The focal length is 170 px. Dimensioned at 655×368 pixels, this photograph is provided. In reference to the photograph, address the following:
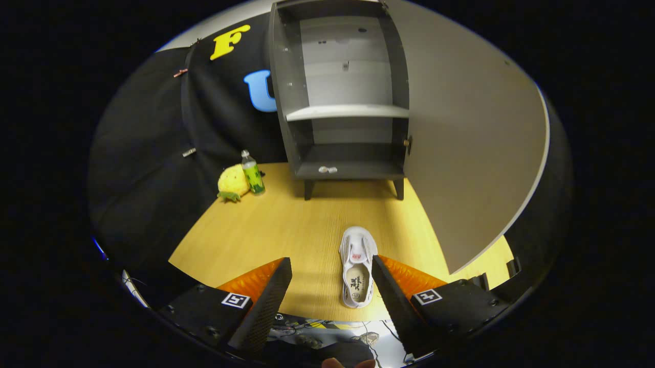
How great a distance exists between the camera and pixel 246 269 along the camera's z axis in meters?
0.334

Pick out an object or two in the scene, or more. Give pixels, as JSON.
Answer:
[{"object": "grey shoe cabinet", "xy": [344, 110]}, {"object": "yellow plush toy", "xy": [233, 181]}, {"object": "wooden table", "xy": [286, 225]}, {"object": "green bottle", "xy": [252, 174]}, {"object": "white shoe", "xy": [358, 266]}]
